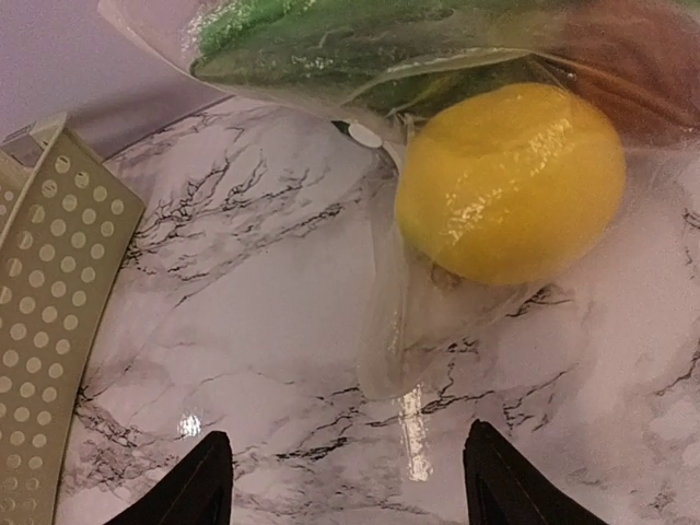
Which direction of camera yaw, right or left, would bring the lemon closer to the middle of the image?
Options: left | right
right
Which side of the lemon is its near side to the gripper, left or right, as the camera sees it?
Options: left | right
left
If the centre marker had to be moved to sit on the bag @ (526,117), should the marker go right or left?
Options: right | left
right
